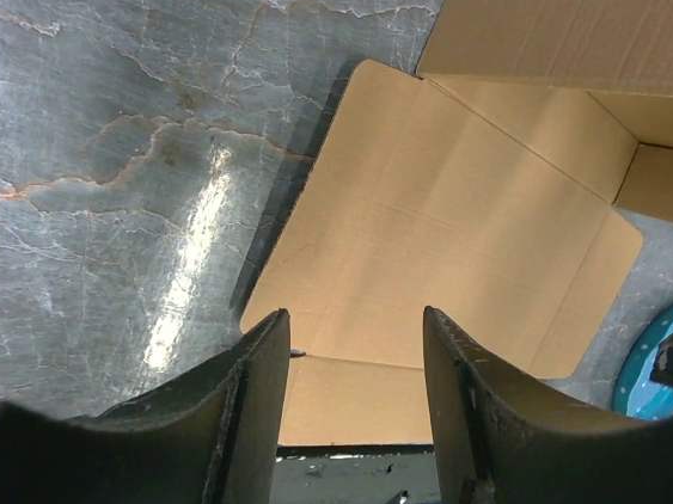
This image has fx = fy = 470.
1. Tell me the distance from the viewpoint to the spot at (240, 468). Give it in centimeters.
I'd say 8.8cm.
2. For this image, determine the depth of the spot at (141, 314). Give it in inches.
It's 9.4in away.
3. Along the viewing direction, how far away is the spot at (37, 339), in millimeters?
Roughly 219mm.
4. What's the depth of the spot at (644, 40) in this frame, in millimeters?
Roughly 164mm from the viewpoint.
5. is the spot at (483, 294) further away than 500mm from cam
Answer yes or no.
No
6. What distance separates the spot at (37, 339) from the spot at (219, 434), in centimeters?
Looks like 18.7cm.
